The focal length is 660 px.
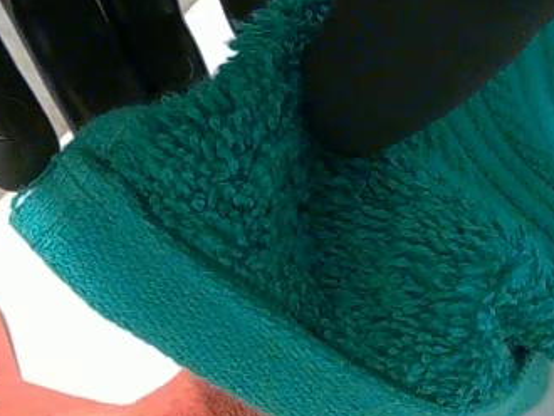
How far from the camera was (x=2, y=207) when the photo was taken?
60.5 centimetres

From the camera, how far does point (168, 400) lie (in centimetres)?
24.0

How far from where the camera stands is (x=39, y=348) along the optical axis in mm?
387

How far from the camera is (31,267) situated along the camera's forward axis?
47.1 centimetres

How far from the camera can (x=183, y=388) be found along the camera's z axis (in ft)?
0.758

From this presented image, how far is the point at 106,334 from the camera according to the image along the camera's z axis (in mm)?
351
